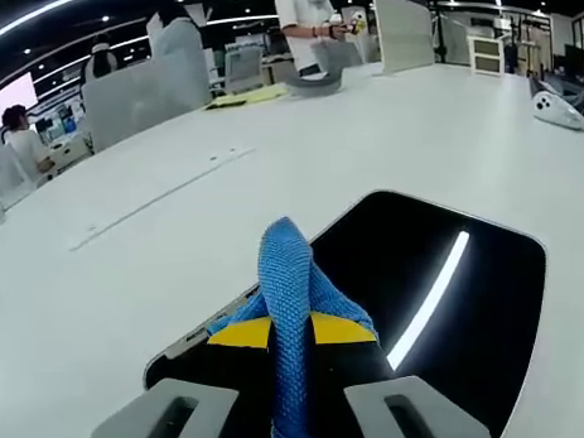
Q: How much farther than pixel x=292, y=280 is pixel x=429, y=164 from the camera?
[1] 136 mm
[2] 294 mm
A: 1
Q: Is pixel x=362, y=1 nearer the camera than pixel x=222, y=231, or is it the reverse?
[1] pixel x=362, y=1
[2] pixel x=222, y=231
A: 2
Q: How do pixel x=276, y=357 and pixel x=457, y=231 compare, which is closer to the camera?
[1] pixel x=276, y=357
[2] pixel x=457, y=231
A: 1
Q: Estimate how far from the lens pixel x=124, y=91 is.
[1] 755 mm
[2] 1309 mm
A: 1
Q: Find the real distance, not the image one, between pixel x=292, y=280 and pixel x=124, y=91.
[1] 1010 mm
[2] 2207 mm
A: 1
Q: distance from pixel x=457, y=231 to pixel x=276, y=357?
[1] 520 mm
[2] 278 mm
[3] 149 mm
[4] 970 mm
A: 3
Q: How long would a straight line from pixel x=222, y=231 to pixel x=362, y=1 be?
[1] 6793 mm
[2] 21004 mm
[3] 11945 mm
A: 1
